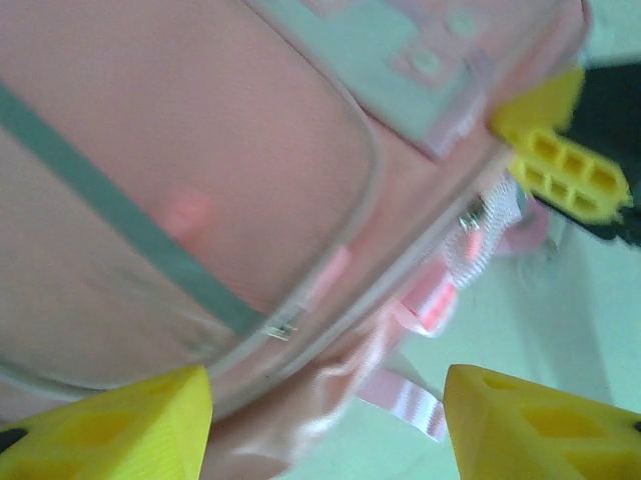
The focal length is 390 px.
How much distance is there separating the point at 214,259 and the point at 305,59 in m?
0.099

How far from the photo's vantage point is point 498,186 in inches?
7.39

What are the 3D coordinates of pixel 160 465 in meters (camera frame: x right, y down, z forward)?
(-0.028, 0.040, 0.068)

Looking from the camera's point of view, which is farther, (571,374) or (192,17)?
(571,374)

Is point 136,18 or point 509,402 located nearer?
point 509,402

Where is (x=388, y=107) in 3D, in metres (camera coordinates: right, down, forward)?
(0.030, -0.059, 0.179)

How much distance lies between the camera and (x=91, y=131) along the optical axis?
5.46 inches

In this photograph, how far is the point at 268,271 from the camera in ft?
0.496

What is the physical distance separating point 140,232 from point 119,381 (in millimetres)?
53

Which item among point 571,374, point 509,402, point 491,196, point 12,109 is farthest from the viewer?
point 571,374

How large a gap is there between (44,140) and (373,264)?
0.420 ft

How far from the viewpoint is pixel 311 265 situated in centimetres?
15.6

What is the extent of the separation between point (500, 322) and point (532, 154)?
206 mm

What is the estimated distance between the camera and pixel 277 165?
0.161m

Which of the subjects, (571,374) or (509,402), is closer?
(509,402)

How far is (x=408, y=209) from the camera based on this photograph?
171 mm

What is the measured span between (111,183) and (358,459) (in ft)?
0.738

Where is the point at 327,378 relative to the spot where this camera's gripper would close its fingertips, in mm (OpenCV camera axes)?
(1, 25, 73)

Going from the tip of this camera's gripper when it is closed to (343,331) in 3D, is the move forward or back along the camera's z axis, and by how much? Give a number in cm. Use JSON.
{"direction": "forward", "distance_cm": 7.1}

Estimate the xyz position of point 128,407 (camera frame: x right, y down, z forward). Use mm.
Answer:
(-35, 31, 71)

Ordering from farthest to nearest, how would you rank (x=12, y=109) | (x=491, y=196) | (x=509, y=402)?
(x=491, y=196) > (x=12, y=109) > (x=509, y=402)

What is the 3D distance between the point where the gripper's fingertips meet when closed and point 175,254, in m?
0.078

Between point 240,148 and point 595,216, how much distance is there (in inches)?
5.86

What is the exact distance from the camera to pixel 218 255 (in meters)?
0.146

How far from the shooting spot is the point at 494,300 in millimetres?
330

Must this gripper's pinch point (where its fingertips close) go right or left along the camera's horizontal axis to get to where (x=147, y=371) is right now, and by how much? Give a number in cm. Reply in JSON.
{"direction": "left", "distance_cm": 6.3}

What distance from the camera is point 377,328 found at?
6.89 inches
